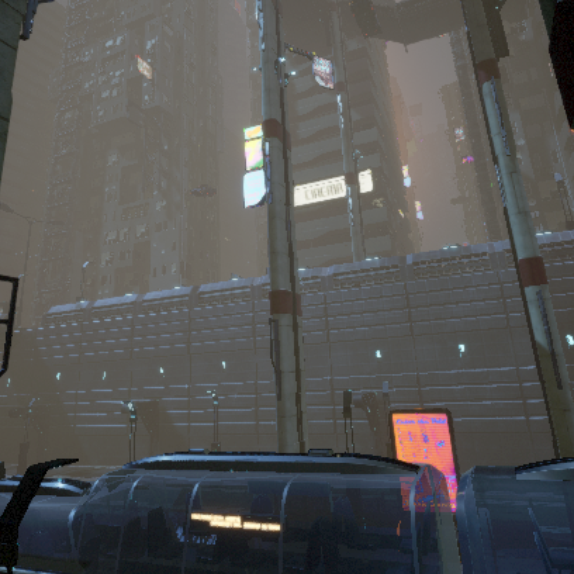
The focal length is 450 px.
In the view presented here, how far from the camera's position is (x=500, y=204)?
4405cm

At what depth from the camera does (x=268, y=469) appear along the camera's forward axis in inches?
361

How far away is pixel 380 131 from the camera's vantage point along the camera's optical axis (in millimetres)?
49850

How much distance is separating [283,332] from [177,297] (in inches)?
840

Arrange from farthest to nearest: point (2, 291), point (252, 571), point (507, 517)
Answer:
point (2, 291) > point (507, 517) > point (252, 571)

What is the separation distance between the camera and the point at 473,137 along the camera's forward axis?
4315cm

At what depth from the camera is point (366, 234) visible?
152 ft

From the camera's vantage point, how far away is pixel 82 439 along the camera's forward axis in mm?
41517

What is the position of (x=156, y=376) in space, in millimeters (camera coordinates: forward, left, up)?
(39235, 10791, -7119)

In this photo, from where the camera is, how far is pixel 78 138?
65.7 meters

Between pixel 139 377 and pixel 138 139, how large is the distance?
38614 millimetres

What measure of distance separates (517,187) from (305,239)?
102ft

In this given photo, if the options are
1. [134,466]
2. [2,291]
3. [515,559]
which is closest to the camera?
[134,466]

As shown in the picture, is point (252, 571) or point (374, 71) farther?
point (374, 71)

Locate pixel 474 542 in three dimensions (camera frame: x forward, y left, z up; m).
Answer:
(7.68, -2.98, -3.96)

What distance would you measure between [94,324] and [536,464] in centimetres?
4115

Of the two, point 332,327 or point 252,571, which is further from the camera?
point 332,327

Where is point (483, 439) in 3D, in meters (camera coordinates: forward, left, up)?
(28.62, -11.96, -9.03)

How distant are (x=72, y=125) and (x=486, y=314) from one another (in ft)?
212

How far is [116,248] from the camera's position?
204 ft

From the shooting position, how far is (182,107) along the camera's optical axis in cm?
6123

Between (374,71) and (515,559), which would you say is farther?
(374,71)

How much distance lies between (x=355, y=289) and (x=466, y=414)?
1059cm
